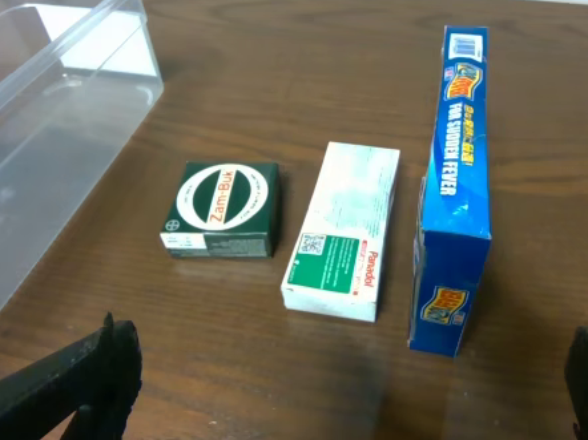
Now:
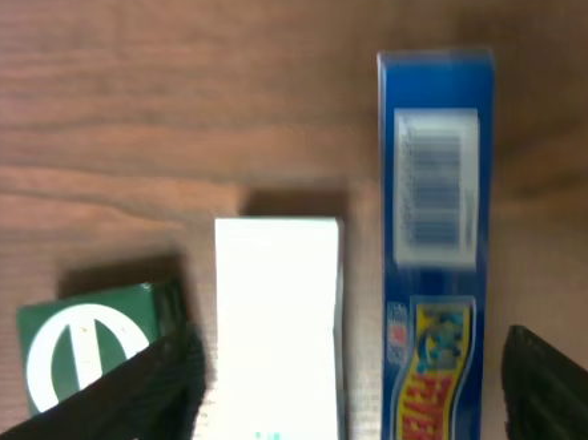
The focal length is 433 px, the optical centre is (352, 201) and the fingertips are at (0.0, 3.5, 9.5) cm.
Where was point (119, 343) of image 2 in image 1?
[247, 181]
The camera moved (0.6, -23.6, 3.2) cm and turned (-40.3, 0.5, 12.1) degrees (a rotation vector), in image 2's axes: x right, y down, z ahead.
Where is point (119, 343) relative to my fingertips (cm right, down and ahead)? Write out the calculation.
Same point in image 1: (247, 181)
Lens distortion: small
Corrected for the turn = (247, 181) rotated by (40.3, -0.5, -12.1) degrees = (164, -162)
Shift in y = -162 - 343 = -505 px
Pixels from centre = -162 - 201 = -363 px
Depth = (focal length · move down - pixels from centre · move ahead) / shift = (433 · (-23.6) - (-363) · 3.2) / (-505) = (-10218.8 - (-1161.6)) / (-505) = -9057.2 / (-505) = 17.9 cm
Right of the camera ≈ -9.8 cm
Down from the camera ≈ 5.9 cm
From the fingertips = (right, down, depth) - fingertips = (-9.8, 5.9, 17.9) - (0.0, 3.5, 9.5) = (-9.8, 2.4, 8.4) cm
Between the fingers? no
